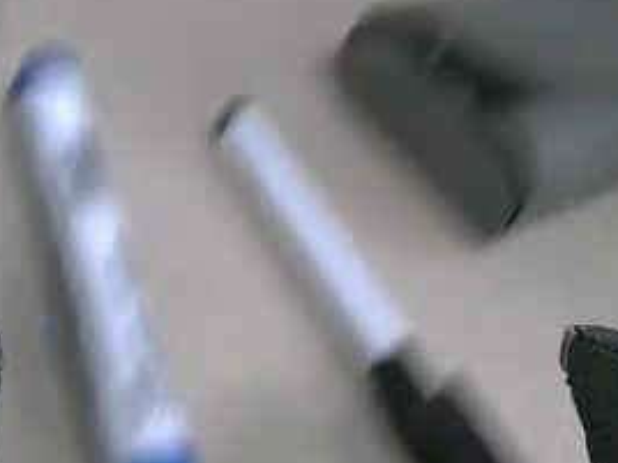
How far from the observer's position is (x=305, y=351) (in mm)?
167

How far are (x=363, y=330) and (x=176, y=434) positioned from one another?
0.045m

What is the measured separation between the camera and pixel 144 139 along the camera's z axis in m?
0.193

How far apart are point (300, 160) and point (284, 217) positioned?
0.076 feet

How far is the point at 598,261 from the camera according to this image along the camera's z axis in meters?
0.205

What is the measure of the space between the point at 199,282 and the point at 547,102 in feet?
0.269

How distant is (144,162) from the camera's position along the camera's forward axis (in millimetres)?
188

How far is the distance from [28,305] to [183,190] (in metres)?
0.044

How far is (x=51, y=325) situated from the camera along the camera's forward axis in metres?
0.154

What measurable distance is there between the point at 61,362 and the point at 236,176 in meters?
0.061

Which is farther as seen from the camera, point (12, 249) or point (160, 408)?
point (12, 249)

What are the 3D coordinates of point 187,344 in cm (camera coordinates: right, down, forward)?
(-2.2, 2.0, 16.0)

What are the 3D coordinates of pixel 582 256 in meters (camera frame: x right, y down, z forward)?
(0.058, 0.006, 0.204)

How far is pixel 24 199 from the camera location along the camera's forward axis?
172 mm

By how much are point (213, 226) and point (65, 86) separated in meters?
0.041

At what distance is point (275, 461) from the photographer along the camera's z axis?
0.489 feet

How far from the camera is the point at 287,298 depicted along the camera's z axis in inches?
6.86

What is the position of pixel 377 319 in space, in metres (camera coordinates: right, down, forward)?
(0.012, 0.016, 0.167)

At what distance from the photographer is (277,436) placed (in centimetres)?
15.3
